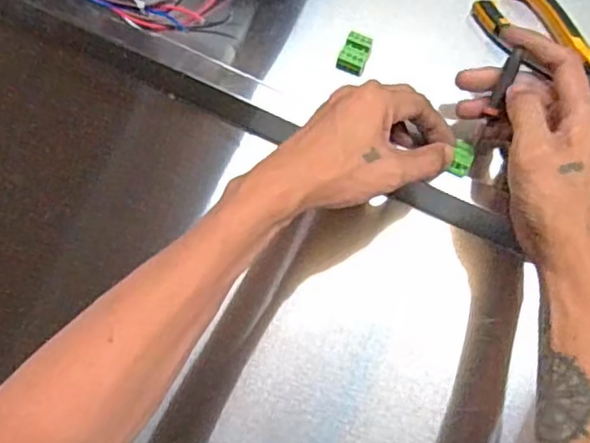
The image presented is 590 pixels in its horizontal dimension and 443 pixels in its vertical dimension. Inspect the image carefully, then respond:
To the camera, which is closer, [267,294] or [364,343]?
[364,343]

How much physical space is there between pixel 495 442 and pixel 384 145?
0.314 metres

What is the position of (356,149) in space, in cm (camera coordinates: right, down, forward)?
(4.0, -4.7, 40.1)

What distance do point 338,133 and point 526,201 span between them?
12.7cm

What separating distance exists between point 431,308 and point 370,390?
22.1cm

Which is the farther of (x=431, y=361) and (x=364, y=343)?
(x=431, y=361)

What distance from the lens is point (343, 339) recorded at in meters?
0.519

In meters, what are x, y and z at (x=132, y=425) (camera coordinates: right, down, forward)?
(-0.089, 0.111, 0.339)

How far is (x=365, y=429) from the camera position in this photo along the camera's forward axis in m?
0.519

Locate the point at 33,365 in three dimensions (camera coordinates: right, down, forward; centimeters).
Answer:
(-13.7, 7.6, 32.6)

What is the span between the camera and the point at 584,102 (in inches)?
15.69

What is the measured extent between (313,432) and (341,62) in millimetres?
307

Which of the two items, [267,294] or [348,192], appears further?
[267,294]

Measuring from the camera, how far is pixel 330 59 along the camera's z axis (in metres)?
1.353

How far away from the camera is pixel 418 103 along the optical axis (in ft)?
1.415

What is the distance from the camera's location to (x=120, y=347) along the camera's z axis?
325mm

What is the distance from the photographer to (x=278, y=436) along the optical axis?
528 mm

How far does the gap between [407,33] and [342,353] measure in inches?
36.83

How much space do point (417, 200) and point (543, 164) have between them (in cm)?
18.2

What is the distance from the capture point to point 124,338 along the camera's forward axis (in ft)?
1.077

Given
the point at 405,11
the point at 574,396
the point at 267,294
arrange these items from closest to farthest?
1. the point at 574,396
2. the point at 267,294
3. the point at 405,11

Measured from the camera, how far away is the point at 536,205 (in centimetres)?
39.3

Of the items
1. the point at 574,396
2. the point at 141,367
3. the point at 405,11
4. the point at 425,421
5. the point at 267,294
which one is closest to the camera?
the point at 141,367
